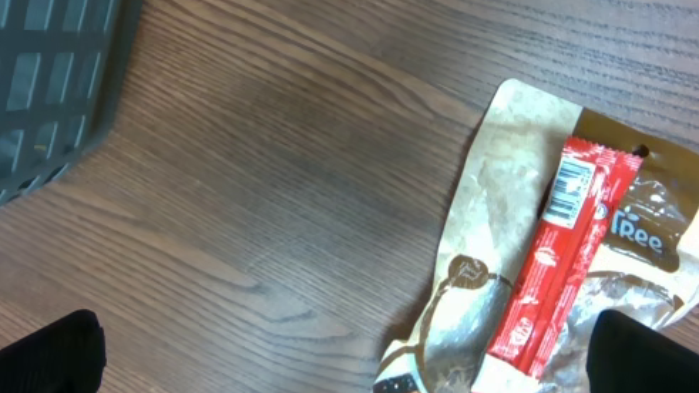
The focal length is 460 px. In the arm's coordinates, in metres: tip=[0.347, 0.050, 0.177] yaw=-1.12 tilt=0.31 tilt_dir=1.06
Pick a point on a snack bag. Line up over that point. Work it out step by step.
Snack bag: pixel (685, 241)
Spot straight below the gripper: (393, 170)
Error right in the image ≈ 0.147 m
Error up in the image ≈ -0.024 m
Image right, in the arm's axes = (cos(yaw), sin(yaw)) = (cos(-1.12), sin(-1.12)) = (0.436, -0.900)
Image up, in the arm's axes = (-sin(yaw), cos(yaw)) = (0.900, 0.436)
Move = error right × image right + error up × image up = 0.147 × (0.436, -0.900) + (-0.024) × (0.900, 0.436) = (0.042, -0.143) m
New position = tip + move = (0.347, 0.050) + (0.042, -0.143) = (0.389, -0.093) m
Distance to move = √(0.042² + (-0.143)²) = 0.149 m
Already lined up (within 0.02 m)? 0.149 ≥ 0.02, so no
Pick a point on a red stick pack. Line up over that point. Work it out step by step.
Red stick pack: pixel (597, 171)
Spot straight below the gripper: (393, 170)
Error right in the image ≈ 0.097 m
Error up in the image ≈ 0.012 m
Image right, in the arm's axes = (cos(yaw), sin(yaw)) = (cos(-1.12), sin(-1.12)) = (0.436, -0.900)
Image up, in the arm's axes = (-sin(yaw), cos(yaw)) = (0.900, 0.436)
Move = error right × image right + error up × image up = 0.097 × (0.436, -0.900) + 0.012 × (0.900, 0.436) = (0.053, -0.082) m
New position = tip + move = (0.347, 0.050) + (0.053, -0.082) = (0.400, -0.032) m
Distance to move = √(0.053² + (-0.082)²) = 0.098 m
Already lined up (within 0.02 m)? 0.098 ≥ 0.02, so no
